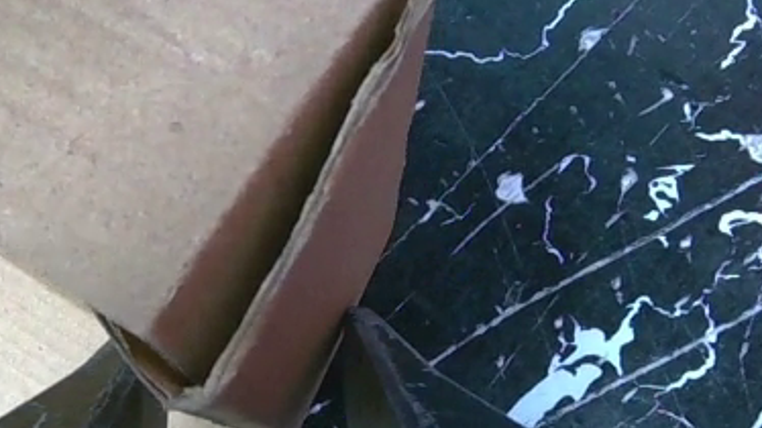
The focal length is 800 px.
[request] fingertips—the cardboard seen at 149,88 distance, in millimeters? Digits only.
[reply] 81
